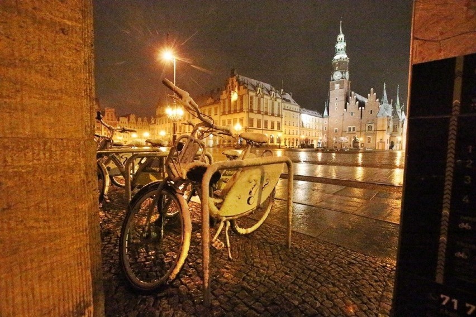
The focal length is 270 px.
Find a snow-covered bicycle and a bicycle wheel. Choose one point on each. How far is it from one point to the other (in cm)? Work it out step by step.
Snow-covered bicycle: pixel (171, 198), depth ≈ 164.7 cm
Bicycle wheel: pixel (155, 238), depth ≈ 177.9 cm
Offset in the image plane ≈ 31.5 cm
Depth offset = 177.9 − 164.7 = 13.2 cm
Straight-line distance = √(offset in the image plane² + depth offset²) = √(31.5² + 13.2²) = 34.2 cm
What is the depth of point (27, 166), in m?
1.255
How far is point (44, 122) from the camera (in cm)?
127.3
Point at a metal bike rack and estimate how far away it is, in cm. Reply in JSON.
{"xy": [206, 210], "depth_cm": 150.7}
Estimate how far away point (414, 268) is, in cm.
123.1
